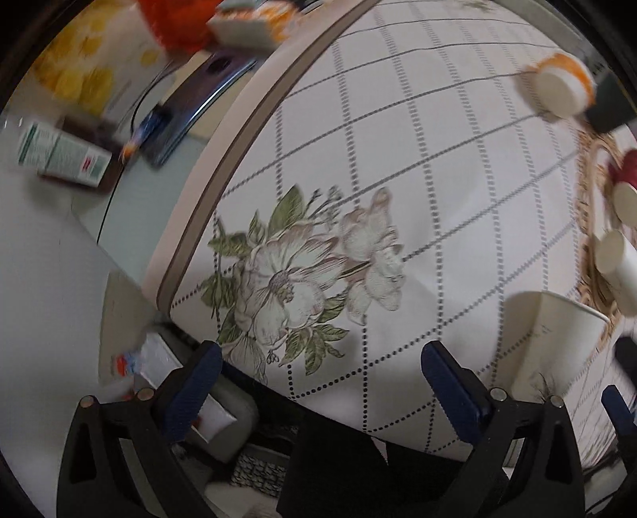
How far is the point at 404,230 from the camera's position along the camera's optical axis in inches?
6.60

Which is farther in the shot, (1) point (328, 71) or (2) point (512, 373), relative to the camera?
(1) point (328, 71)

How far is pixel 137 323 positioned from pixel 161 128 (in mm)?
527

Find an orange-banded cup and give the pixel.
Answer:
(563,85)

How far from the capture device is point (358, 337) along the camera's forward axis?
0.565 feet

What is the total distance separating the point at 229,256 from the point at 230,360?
0.09 meters

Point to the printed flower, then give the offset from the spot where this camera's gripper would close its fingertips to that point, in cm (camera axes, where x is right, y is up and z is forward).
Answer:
(302, 274), offset (-1.3, 3.2, 4.7)

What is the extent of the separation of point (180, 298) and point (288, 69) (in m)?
0.24

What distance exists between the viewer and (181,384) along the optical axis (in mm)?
72

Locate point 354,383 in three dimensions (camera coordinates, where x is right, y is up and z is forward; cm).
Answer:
(2.7, -8.6, 17.2)

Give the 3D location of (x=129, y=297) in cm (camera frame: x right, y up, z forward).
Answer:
(-45.6, -6.5, 45.4)

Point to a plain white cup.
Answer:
(619, 267)

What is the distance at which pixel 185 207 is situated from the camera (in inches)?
7.58

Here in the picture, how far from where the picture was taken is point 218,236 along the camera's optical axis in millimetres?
187

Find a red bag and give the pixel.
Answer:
[174, 24]

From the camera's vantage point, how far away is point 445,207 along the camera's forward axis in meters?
0.16

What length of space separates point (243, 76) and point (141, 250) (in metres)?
0.21

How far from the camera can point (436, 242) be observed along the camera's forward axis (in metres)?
0.16

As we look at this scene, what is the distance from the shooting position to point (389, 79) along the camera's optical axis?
166 millimetres

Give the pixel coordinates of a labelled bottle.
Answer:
(64, 155)

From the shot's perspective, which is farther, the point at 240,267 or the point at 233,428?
the point at 233,428

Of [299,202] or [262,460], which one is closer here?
[299,202]

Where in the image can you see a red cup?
(626, 187)
